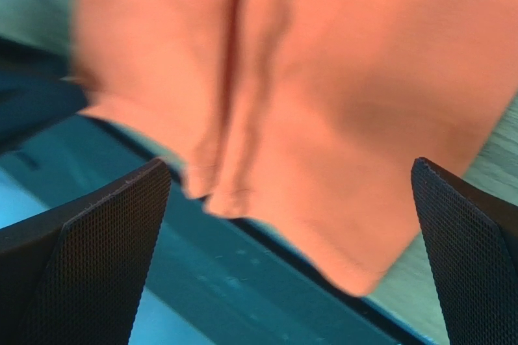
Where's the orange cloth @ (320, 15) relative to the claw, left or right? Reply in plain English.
It's right for the orange cloth.
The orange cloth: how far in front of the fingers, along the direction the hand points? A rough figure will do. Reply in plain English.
Still 6 cm.
